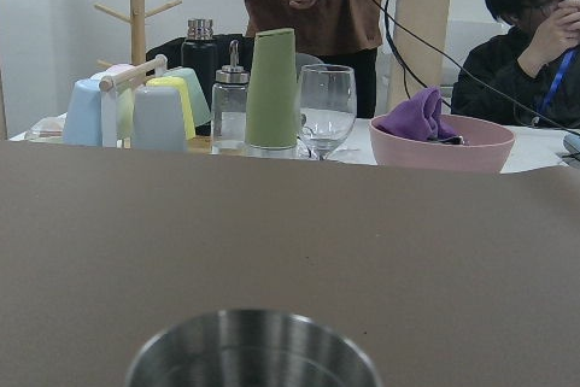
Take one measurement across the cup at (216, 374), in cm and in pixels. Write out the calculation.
Physical size ≈ 4.8 cm
Edges: (127, 374), (376, 374)
Size in pixels = 376 − 127 = 249 px
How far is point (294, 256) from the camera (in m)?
0.402
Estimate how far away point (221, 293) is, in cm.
35.2
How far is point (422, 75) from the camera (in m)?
1.141
